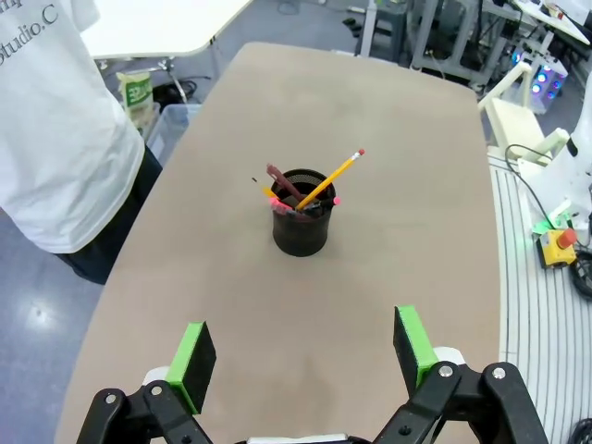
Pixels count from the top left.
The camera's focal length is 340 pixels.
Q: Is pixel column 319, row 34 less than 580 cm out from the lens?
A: yes
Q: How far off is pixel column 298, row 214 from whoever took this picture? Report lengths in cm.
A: 40.4 cm
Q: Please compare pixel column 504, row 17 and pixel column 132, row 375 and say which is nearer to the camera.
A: pixel column 132, row 375
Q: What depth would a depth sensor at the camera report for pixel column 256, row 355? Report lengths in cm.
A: 41.4 cm
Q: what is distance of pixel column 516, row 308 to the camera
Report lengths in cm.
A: 58.7 cm
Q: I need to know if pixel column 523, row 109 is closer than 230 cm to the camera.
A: yes
